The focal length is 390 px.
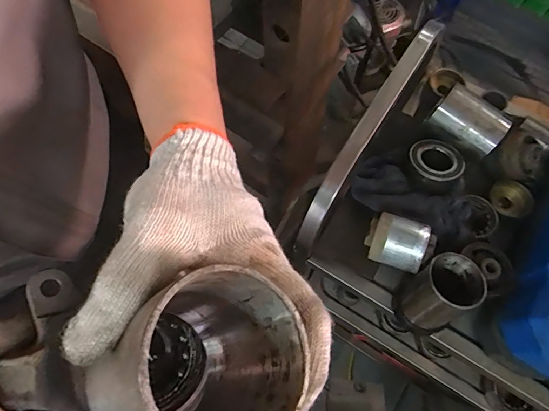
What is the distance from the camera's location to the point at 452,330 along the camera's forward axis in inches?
22.14

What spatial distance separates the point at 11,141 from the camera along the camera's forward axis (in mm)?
265

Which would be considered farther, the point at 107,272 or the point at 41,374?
the point at 41,374

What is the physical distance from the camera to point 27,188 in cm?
27.9

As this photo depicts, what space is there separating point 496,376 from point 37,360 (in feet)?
1.838

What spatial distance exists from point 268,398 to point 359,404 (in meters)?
0.783

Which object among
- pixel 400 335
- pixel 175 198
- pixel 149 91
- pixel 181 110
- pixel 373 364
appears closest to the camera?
pixel 175 198

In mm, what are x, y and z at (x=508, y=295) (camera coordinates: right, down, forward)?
(302, 117, 504)

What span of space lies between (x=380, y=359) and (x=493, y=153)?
2.235ft

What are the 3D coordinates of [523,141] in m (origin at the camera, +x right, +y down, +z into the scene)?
(0.366, -0.094, 0.573)

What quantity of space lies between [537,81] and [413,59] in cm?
106.1

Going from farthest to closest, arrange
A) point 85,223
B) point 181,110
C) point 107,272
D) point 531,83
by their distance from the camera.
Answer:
point 531,83 → point 85,223 → point 181,110 → point 107,272

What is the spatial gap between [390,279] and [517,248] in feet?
0.586

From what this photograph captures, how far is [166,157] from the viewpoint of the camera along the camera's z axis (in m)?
0.216

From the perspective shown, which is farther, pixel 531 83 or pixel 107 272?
pixel 531 83

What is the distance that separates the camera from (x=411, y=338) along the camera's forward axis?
80.2 centimetres

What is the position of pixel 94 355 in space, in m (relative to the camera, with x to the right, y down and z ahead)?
(-0.072, 0.060, 0.156)

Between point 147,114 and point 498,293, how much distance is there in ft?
1.633

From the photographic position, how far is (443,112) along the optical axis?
22.97 inches

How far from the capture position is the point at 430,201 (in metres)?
0.560

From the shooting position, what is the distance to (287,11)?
1.388 ft

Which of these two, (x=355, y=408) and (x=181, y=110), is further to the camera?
(x=355, y=408)

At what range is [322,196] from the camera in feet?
1.818
